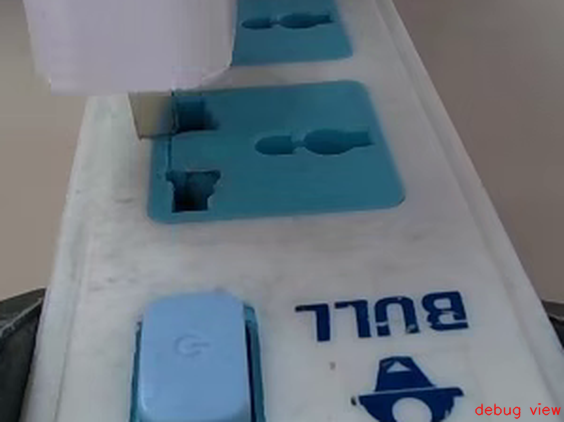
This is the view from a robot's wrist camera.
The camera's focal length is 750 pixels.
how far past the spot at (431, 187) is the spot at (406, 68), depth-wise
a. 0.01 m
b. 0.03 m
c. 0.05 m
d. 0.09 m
b
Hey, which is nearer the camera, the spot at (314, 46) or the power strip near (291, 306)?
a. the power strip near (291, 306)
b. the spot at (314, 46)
a
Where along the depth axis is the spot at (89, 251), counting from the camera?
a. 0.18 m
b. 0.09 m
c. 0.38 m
b
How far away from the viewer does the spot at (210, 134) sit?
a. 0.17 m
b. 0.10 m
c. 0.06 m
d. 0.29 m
b
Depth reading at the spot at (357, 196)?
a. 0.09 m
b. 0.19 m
a
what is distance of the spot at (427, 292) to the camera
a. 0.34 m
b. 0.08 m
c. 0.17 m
b
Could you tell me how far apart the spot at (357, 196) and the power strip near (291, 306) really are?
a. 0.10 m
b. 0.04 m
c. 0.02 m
c
